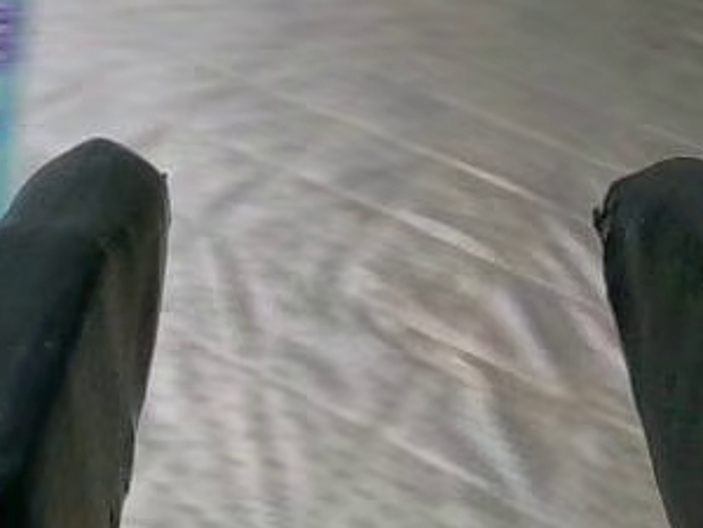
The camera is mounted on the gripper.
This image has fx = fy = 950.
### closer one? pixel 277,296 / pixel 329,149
pixel 277,296

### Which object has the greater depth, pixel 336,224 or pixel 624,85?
pixel 624,85

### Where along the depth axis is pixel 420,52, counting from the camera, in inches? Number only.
38

